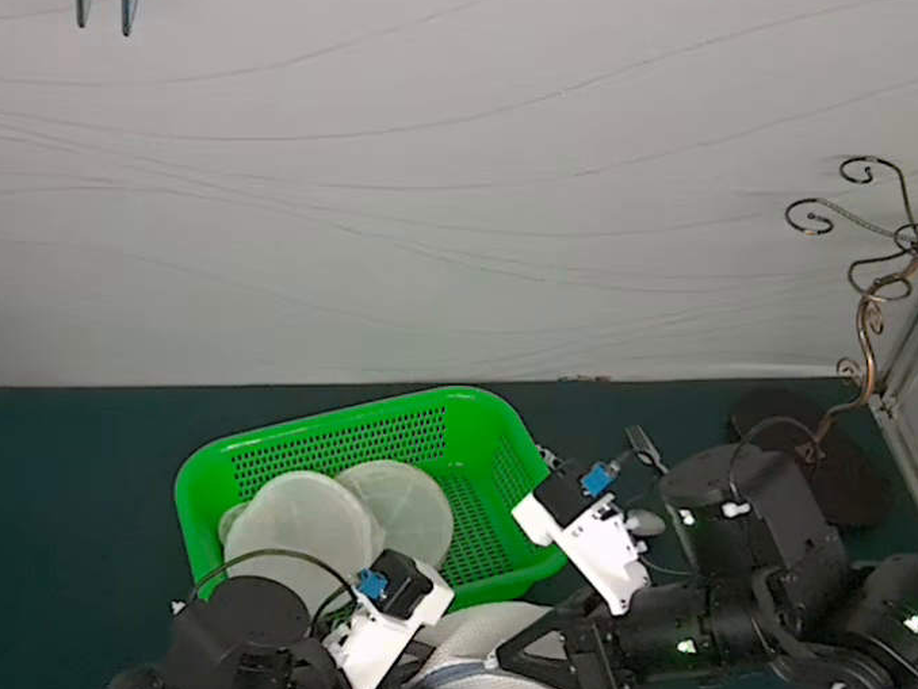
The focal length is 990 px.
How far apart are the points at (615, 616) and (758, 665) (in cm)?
8.3
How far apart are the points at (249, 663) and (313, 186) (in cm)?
70.0
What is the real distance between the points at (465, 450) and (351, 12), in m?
0.464
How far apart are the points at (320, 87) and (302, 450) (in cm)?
37.1
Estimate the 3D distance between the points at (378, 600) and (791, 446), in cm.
75.4
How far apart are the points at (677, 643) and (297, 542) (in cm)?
54.6
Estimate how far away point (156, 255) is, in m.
1.121
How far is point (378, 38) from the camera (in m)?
0.939
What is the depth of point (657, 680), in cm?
59.3
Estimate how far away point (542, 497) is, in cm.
60.3
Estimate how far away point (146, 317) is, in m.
1.188
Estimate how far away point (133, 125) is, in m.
1.005
